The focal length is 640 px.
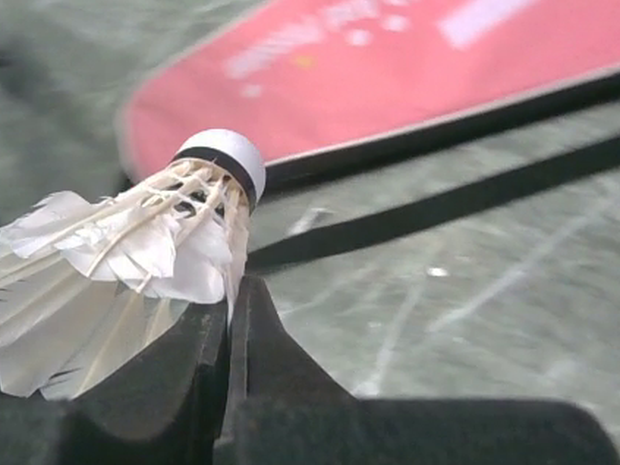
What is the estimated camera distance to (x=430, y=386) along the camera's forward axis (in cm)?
35.2

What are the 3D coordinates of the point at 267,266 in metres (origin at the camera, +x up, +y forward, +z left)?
(-0.021, 0.399, 0.027)

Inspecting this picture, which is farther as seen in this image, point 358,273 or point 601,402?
point 358,273

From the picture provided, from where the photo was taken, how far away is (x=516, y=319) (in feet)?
1.136

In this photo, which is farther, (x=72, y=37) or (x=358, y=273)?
(x=72, y=37)

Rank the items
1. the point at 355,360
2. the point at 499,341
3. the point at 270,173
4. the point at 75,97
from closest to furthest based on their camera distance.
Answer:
the point at 499,341 < the point at 355,360 < the point at 270,173 < the point at 75,97

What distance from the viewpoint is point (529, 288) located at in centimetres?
34.8

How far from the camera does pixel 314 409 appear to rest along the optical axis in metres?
0.034

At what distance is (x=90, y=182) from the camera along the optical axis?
46.2 cm

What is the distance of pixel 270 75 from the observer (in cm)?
41.2

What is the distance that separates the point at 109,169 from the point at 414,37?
0.234 meters

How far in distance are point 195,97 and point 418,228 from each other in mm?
174

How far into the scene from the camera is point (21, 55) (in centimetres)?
51.7

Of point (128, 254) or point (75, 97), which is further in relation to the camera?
point (75, 97)

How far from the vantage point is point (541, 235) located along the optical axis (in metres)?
0.351

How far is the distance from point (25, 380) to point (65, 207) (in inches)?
1.61

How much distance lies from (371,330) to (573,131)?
156mm

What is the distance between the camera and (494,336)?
1.142 feet

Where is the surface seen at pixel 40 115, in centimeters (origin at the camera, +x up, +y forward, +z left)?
(9.5, 49.5, 21.8)

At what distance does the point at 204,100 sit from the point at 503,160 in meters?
0.195

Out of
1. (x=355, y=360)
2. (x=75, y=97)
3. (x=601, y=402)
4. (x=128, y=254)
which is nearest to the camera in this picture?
(x=128, y=254)

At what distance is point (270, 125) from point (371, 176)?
73 millimetres

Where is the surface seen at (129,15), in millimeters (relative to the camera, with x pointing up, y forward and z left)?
(171, 485, 143)
